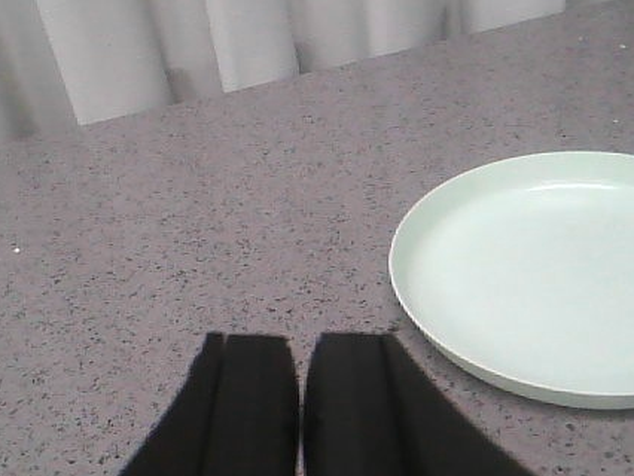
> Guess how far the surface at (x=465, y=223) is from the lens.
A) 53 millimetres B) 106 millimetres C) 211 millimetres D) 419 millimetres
D
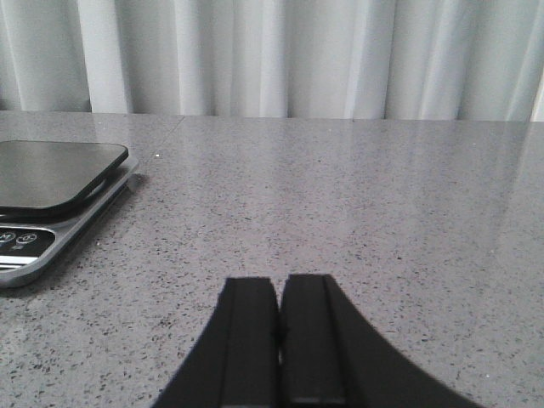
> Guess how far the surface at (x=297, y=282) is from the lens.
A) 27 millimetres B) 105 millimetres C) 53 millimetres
B
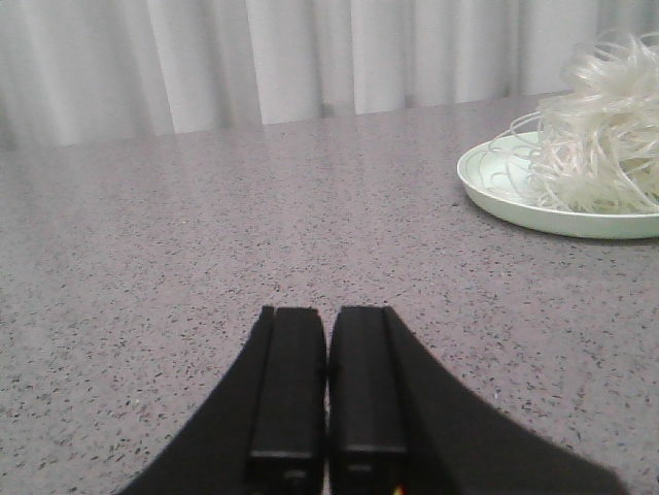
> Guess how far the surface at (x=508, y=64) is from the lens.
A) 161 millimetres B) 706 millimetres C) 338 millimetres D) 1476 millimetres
B
